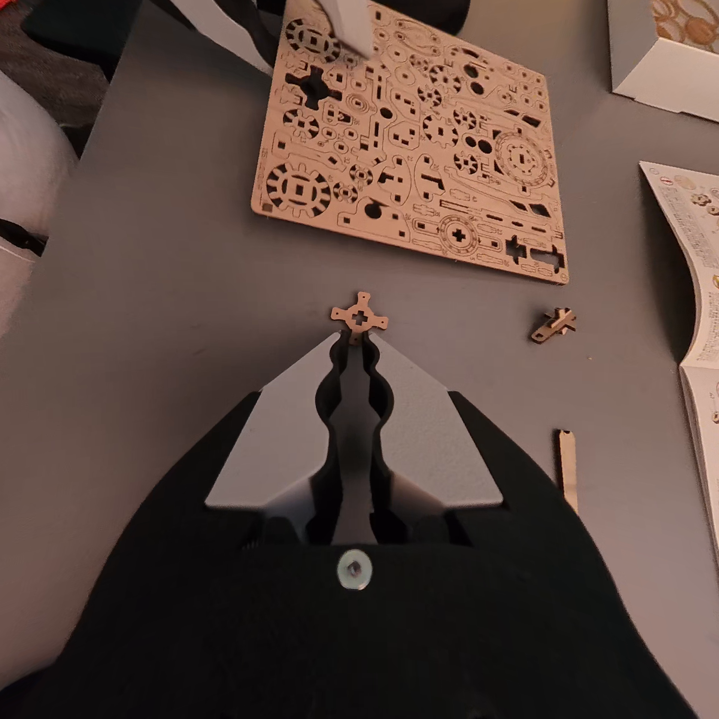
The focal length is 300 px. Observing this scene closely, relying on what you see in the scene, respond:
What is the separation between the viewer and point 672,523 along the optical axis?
15.4 cm

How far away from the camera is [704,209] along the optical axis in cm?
19.7

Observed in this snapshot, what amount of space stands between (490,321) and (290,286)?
111mm

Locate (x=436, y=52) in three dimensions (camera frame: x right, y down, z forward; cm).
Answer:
(4.7, -18.7, 18.4)

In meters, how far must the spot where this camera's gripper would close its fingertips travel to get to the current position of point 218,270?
0.078

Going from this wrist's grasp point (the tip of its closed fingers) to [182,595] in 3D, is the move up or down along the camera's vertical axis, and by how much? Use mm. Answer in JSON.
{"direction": "down", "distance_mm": 50}

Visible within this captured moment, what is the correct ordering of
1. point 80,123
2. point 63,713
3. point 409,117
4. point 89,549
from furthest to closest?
1. point 80,123
2. point 409,117
3. point 89,549
4. point 63,713

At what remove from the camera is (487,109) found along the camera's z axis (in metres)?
0.186

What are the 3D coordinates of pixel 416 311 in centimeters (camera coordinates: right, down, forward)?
(3.1, -2.6, 16.4)

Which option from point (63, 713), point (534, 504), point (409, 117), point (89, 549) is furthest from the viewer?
point (409, 117)

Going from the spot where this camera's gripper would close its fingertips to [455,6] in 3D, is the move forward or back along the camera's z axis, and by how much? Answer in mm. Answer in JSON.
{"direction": "forward", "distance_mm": 54}

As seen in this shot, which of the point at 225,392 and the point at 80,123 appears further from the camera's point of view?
the point at 80,123

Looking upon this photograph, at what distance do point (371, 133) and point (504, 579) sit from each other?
19.2 cm

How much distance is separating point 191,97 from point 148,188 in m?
0.067

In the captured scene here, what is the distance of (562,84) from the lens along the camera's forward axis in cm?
22.2

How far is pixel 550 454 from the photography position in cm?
15.5

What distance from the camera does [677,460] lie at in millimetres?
163

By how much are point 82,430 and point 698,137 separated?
43.5 cm

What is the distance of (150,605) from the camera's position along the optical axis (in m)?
0.049

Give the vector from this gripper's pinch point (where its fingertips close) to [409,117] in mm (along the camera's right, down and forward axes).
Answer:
(30, -122, 15)

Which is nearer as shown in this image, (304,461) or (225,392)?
(304,461)

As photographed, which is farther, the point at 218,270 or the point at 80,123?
the point at 80,123

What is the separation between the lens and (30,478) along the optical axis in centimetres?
12.4

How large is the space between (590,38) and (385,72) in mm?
204

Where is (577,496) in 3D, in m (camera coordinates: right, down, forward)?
(0.109, 0.069, 0.151)

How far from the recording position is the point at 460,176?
171 millimetres

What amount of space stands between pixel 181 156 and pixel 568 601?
0.773 ft
